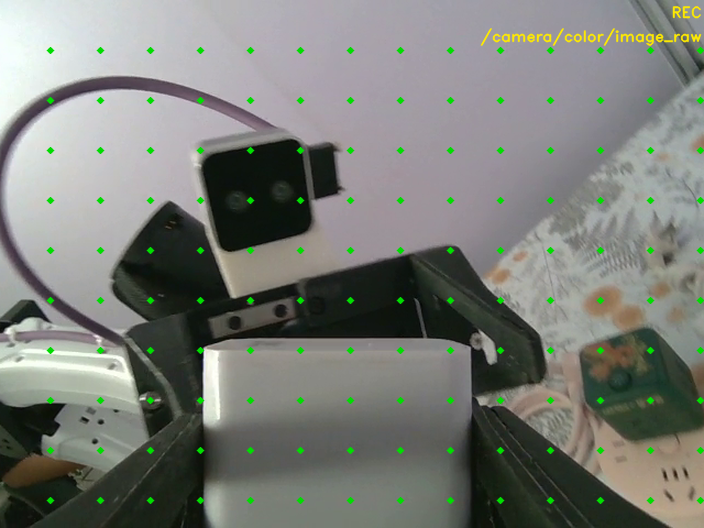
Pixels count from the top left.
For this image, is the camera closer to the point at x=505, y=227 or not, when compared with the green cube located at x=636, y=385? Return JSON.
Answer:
{"answer": false}
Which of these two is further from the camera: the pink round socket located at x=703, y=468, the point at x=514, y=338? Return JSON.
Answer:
{"answer": "pink round socket located at x=703, y=468"}
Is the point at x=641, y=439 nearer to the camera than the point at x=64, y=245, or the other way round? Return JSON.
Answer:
{"answer": "point at x=641, y=439"}
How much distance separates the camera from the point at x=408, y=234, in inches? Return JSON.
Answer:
{"answer_in": 28.7}
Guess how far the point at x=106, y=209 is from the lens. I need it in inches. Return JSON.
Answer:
{"answer_in": 26.0}
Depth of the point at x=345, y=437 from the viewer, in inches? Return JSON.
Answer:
{"answer_in": 3.2}
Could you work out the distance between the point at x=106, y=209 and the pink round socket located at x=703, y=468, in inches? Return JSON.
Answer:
{"answer_in": 28.0}
